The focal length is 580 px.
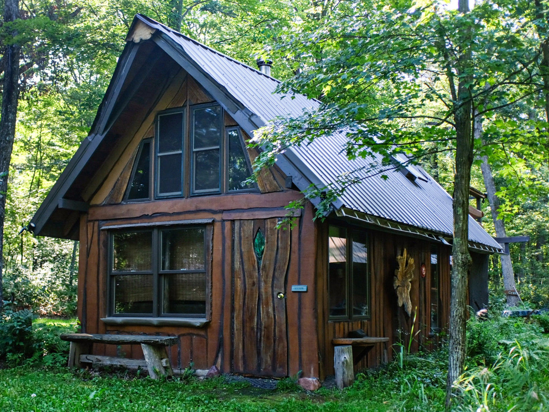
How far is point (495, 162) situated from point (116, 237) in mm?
7060

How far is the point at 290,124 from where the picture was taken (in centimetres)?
735

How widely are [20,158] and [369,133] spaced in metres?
31.7

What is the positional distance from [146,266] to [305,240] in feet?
11.2

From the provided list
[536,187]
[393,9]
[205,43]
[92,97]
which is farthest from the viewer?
[205,43]

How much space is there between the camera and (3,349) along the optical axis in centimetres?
1113

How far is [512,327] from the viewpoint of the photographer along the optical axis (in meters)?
12.1

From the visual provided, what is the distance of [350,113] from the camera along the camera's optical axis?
6.82m

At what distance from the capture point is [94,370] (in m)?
10.5

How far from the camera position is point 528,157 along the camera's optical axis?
8.00 m

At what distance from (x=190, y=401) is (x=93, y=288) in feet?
14.7

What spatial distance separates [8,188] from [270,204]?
19866 millimetres

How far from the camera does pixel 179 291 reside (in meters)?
10.5

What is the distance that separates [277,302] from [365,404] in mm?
2544

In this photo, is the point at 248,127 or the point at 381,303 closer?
the point at 248,127

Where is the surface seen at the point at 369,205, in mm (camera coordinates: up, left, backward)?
(4, -1610, -9799)

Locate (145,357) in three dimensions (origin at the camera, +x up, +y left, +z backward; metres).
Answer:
(-2.50, 2.13, -9.50)

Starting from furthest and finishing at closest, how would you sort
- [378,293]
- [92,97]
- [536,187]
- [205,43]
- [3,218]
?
1. [205,43]
2. [92,97]
3. [3,218]
4. [378,293]
5. [536,187]

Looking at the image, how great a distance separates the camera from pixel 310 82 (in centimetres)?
745

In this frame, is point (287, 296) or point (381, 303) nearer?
point (287, 296)

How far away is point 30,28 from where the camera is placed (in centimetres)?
1601

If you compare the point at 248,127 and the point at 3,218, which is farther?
the point at 3,218

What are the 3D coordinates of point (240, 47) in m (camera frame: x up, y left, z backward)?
(6.44, 1.36, -23.47)
